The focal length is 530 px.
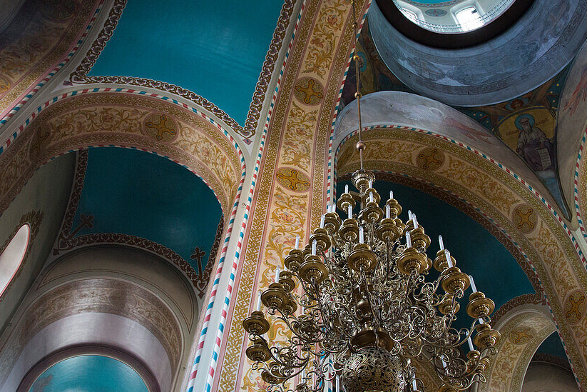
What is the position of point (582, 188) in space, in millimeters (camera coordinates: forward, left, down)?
(7202, -4013, -99)

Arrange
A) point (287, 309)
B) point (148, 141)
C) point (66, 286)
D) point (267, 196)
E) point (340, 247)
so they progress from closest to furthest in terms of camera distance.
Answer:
1. point (287, 309)
2. point (340, 247)
3. point (267, 196)
4. point (148, 141)
5. point (66, 286)

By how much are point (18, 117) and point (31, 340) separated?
458 cm

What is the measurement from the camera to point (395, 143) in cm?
761

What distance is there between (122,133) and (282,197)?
2207 millimetres

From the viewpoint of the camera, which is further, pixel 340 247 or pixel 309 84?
pixel 309 84

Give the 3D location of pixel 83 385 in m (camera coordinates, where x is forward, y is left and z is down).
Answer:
(10.95, 4.24, 3.85)

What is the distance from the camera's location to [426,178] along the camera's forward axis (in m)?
7.85

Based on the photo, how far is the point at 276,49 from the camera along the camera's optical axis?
21.9ft

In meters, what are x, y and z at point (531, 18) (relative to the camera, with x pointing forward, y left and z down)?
(8.55, -3.92, -2.92)

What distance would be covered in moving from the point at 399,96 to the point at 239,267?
455 centimetres

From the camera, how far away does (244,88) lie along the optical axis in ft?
21.4

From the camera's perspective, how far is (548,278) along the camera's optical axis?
22.8 feet

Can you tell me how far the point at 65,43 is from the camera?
6059 mm

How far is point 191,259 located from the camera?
8074 millimetres

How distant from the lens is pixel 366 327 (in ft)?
10.1

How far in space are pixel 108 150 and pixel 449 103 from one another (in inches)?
206

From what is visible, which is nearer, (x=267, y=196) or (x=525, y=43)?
(x=267, y=196)

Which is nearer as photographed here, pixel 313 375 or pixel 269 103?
pixel 313 375

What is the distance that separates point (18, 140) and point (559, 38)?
294 inches

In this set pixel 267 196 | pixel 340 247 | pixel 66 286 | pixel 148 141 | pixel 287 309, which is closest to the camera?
pixel 287 309

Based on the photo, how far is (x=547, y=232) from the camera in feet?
23.3

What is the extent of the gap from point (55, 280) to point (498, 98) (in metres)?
7.12
